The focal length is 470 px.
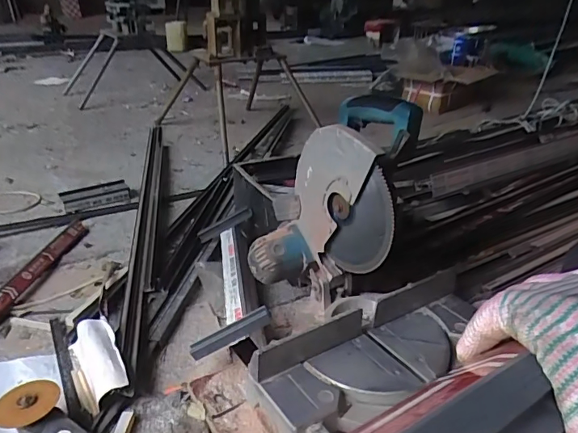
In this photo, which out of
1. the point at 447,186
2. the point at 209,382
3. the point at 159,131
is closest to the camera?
the point at 209,382

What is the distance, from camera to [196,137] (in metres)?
2.24

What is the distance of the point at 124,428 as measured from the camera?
77.2 cm

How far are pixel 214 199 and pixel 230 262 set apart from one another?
474 millimetres

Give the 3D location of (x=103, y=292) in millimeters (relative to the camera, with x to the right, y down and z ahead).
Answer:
(-438, 178, 1081)

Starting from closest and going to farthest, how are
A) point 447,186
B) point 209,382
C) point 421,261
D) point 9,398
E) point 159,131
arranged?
1. point 9,398
2. point 209,382
3. point 421,261
4. point 447,186
5. point 159,131

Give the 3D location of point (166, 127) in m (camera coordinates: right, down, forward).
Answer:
(-0.623, -0.451, 2.377)

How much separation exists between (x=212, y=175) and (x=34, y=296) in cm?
79.2

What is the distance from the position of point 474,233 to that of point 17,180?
156.0 cm

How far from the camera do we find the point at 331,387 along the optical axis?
0.76 m

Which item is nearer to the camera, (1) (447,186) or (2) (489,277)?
(2) (489,277)

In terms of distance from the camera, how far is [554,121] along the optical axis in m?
2.45

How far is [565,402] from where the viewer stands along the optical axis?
189 mm

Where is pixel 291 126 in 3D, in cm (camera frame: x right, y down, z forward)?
(1.0, -46.5, 246.6)

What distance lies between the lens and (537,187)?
1480 millimetres

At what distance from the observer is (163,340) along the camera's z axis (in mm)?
976

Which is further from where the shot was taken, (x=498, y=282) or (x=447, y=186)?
(x=447, y=186)

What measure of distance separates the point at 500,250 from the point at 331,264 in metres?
0.59

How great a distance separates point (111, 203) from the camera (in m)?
1.54

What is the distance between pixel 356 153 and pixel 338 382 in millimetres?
377

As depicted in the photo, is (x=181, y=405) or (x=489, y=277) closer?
(x=181, y=405)

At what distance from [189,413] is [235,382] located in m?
0.10

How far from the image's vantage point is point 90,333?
2.996ft
